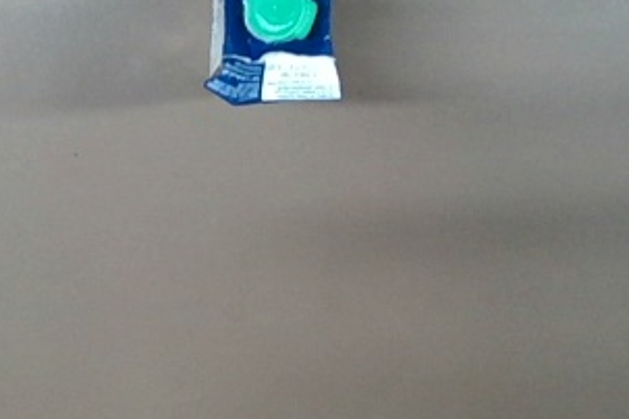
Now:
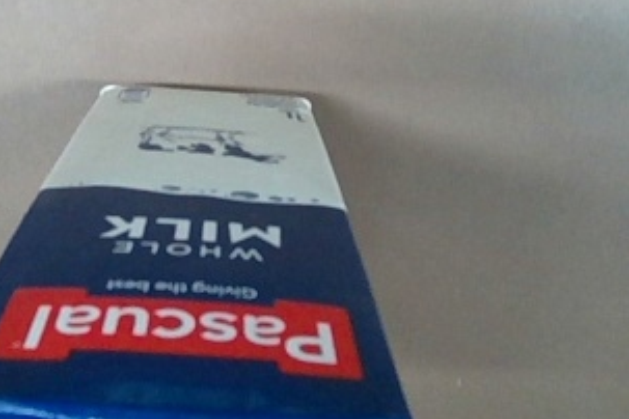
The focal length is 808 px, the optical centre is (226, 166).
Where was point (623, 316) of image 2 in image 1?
[484, 32]
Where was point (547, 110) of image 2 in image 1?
out of view
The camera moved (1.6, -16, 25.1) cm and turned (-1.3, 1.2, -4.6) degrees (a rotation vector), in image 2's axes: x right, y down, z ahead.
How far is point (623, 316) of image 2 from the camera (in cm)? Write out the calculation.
Same point in image 1: (484, 32)
Lens distortion: small
With the camera's turn undone = (484, 32) rotated by (1.3, -1.2, 4.6) degrees = (477, 34)
Shift in y = 34 − 316 = -282 px
Pixels from centre = 34 − 166 = -132 px
Depth = (focal length × move down − pixels from centre × move ahead) ÷ shift = (808 × (-16) − (-132) × 25.1) ÷ (-282) = (-12928 − (-3313.2)) ÷ (-282) = -9614.8 ÷ (-282) = 34.1 cm
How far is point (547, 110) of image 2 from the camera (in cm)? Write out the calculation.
Same point in image 1: out of view, so can't triangulate
Depth ≈ 32.0 cm
